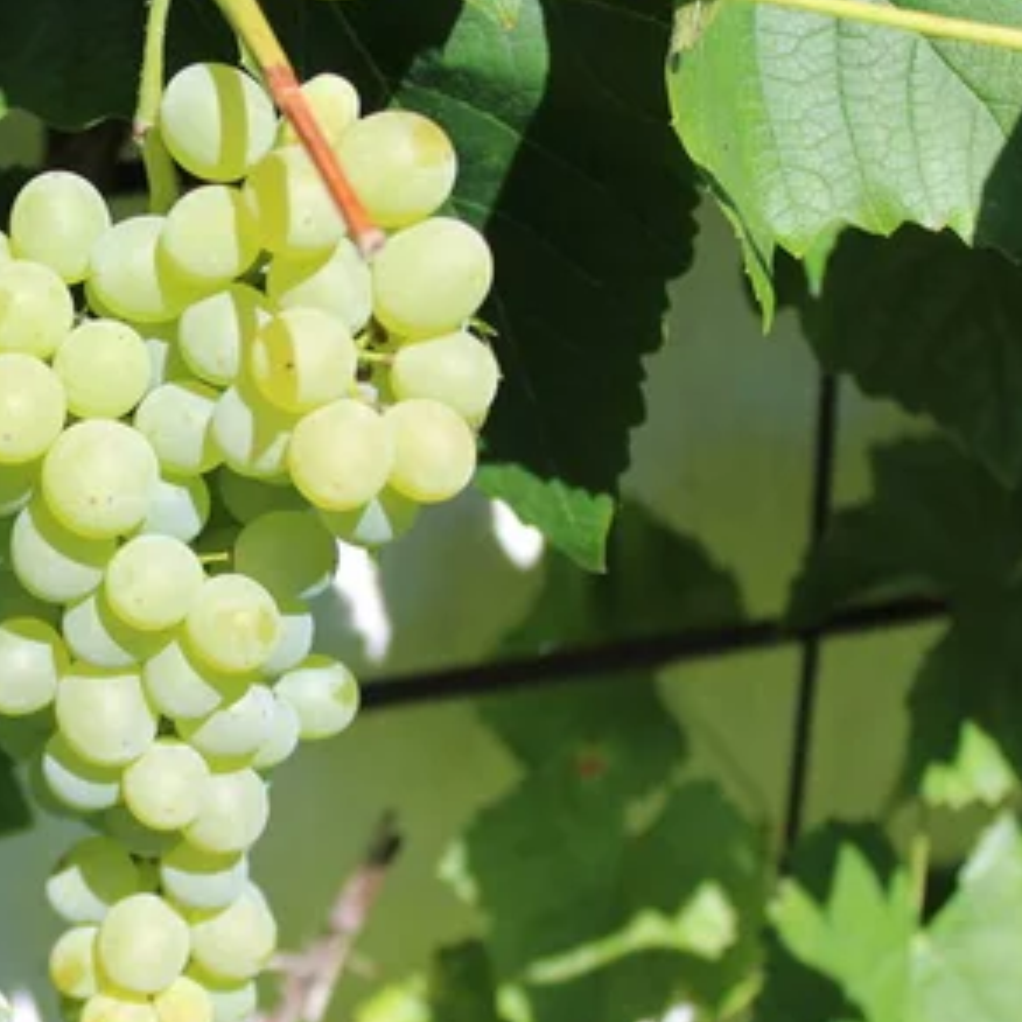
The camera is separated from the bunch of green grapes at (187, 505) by 18.9 inches.
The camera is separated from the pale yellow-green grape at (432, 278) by 18.0 inches.
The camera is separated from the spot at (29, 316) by 18.4 inches.
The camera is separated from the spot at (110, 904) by 20.6 inches.
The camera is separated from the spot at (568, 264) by 21.3 inches.
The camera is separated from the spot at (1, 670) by 19.2 inches.
